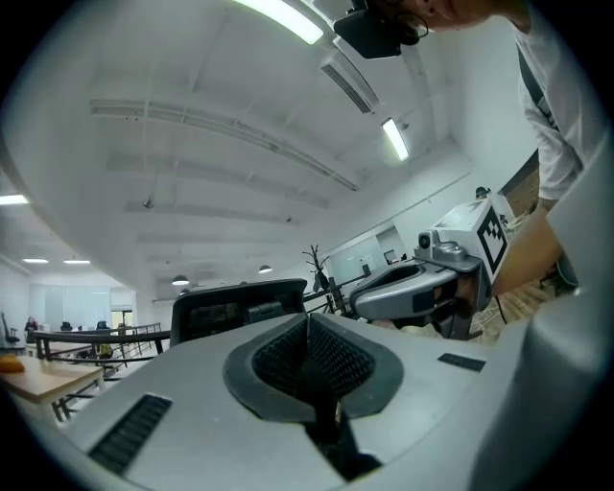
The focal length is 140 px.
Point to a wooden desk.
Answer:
[38,377]

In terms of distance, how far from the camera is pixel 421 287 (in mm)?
87

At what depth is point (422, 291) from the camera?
0.282 ft
